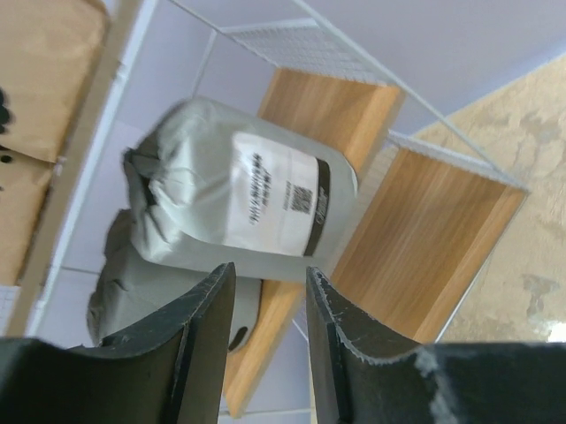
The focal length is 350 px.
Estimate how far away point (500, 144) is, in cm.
41.3
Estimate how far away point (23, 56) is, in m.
0.177
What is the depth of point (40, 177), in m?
0.231
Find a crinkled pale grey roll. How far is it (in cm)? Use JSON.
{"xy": [231, 187], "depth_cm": 18.1}
